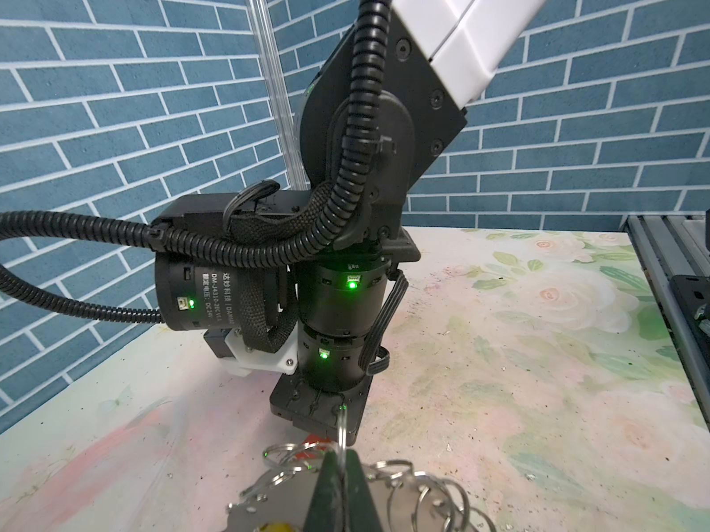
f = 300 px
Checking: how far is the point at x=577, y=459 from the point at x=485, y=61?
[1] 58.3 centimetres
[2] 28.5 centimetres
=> [2]
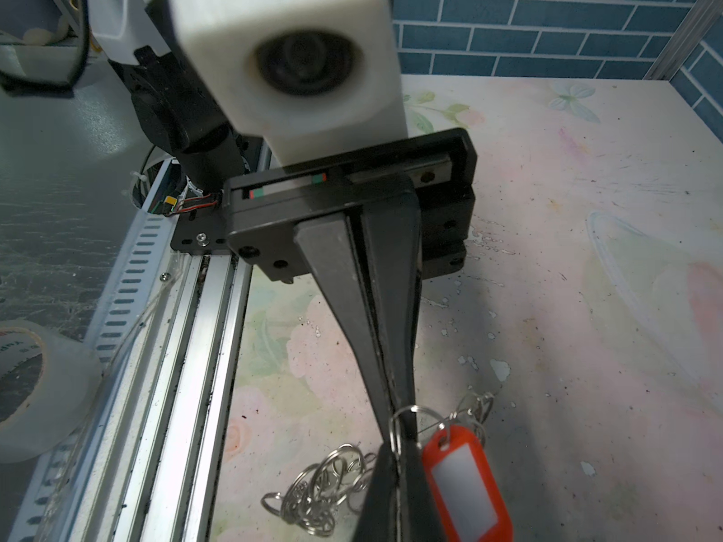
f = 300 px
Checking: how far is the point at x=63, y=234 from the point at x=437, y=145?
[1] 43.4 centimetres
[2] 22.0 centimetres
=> [1]
